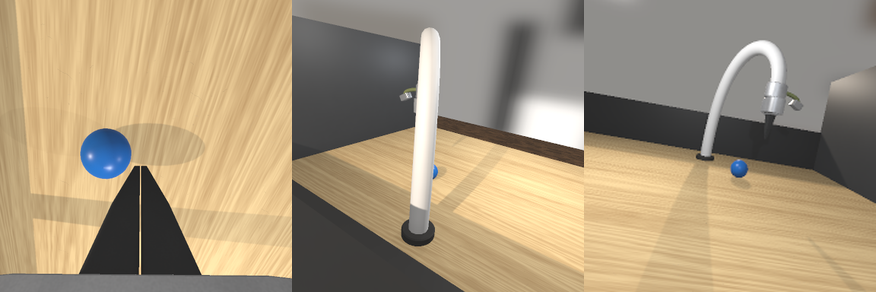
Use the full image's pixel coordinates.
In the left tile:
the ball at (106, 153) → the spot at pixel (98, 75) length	0.101 m.
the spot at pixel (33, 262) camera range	0.449 m.
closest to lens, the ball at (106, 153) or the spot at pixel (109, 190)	The ball at (106, 153).
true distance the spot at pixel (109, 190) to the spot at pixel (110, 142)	0.128 m.
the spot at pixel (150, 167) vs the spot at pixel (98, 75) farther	The spot at pixel (150, 167).
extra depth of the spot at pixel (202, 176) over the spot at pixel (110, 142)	0.087 m.
